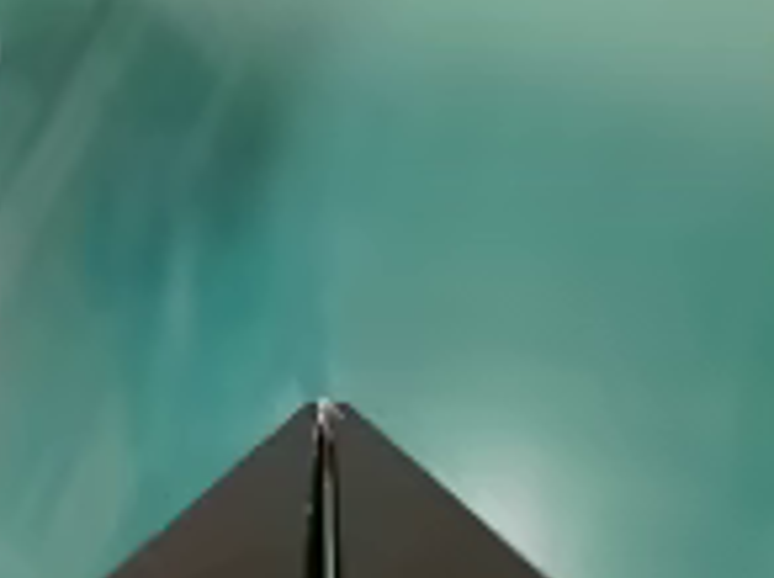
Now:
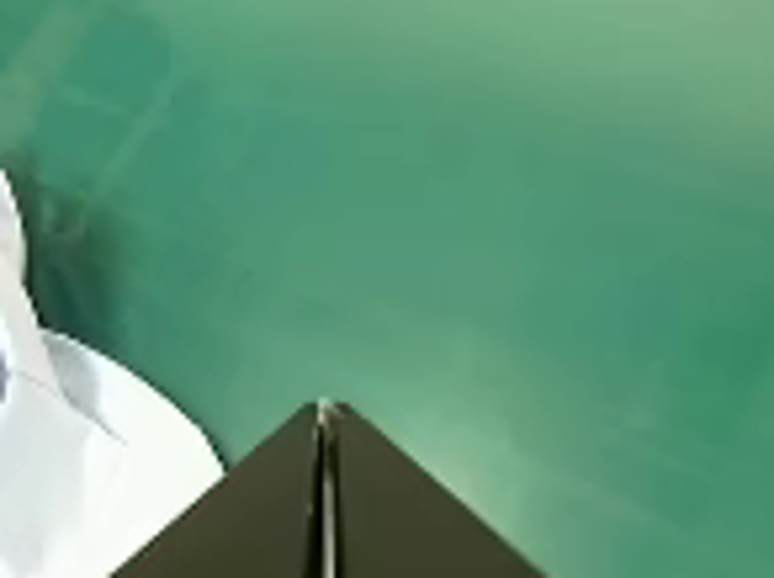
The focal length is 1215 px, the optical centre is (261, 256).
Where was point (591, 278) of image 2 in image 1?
[614, 284]
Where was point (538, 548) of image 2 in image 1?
out of view
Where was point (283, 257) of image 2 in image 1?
[290, 285]
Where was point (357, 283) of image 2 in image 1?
[368, 308]
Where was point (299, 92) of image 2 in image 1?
[296, 111]
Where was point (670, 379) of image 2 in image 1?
[708, 388]
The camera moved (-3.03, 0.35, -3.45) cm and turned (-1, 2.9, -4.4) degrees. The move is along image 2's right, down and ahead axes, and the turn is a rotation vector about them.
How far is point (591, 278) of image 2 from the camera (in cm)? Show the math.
Same point in image 1: (614, 284)
Lens distortion: small
With the camera's turn undone = (614, 284) rotated by (1, -2.9, 4.4) degrees = (546, 287)
Disparity in x = 546 - 591 = -45 px
Pixels from centre = 546 - 261 = 285 px
Depth = (focal length * move right - pixels from centre * move ahead) / disparity = (1215 * (-3.03) - 285 * (-3.45)) / (-45) = (-3681.45 - (-983.25)) / (-45) = -2698.2 / (-45) = 60.0 cm
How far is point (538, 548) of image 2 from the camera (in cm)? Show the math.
Same point in image 1: out of view, so can't triangulate
Estimated depth: about 56.0 cm
